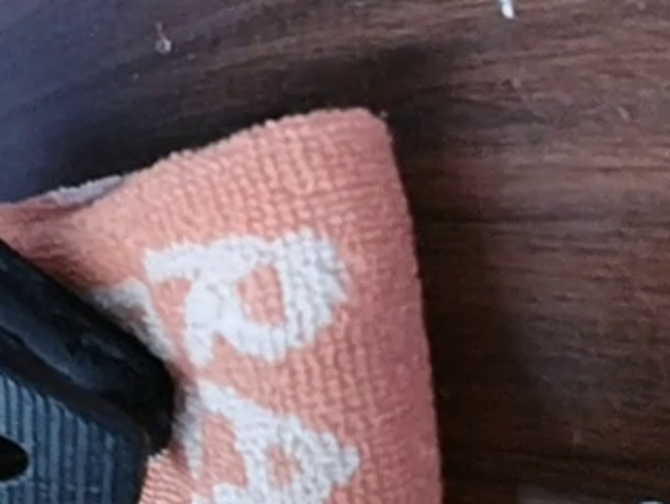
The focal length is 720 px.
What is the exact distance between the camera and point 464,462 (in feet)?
0.298

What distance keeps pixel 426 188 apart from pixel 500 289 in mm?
17

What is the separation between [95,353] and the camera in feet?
0.313

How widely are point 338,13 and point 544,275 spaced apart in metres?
0.047

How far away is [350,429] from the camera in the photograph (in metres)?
0.081

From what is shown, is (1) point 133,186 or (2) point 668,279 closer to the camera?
(2) point 668,279

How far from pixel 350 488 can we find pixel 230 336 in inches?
0.92

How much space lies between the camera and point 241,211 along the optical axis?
85mm

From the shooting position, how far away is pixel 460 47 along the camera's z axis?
91 mm

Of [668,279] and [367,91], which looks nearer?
[668,279]

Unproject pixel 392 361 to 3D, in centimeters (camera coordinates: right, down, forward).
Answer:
(0.7, 1.3, 8.2)

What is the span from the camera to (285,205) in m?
0.082

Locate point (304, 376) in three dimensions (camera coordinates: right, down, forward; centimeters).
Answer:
(-0.3, 1.4, 8.2)

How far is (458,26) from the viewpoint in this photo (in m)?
0.091

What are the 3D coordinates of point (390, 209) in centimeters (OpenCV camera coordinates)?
(0.7, -0.5, 8.4)

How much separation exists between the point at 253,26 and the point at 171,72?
1.9 cm

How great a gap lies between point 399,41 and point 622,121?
33 millimetres

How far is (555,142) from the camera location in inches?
3.33

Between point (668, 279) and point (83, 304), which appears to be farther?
point (83, 304)

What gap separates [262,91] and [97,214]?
31mm

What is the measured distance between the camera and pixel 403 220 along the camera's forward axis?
0.281 ft
